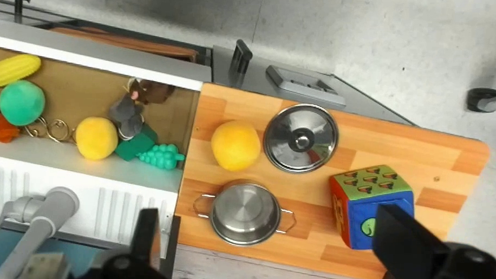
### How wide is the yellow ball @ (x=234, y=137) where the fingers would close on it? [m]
0.059 meters

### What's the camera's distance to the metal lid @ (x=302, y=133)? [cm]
52.0 centimeters

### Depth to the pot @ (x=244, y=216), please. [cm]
58.2 centimeters

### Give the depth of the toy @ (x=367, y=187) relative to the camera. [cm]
48.9 centimeters

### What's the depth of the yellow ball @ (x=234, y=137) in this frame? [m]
0.490 meters

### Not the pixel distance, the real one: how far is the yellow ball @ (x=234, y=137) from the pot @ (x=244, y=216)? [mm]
141 millimeters

